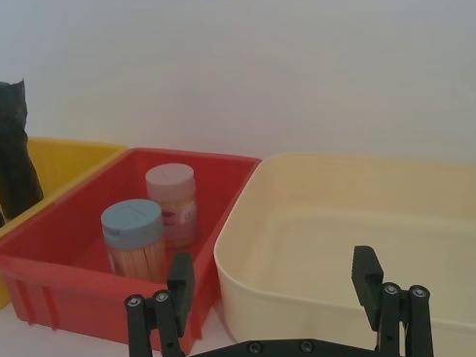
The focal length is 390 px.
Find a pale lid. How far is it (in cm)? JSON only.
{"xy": [169, 181], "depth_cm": 38.3}
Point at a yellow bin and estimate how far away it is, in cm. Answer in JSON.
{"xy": [63, 161], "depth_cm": 52.3}
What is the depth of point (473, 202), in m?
0.446
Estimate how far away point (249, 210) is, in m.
0.394
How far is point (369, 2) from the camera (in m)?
0.445
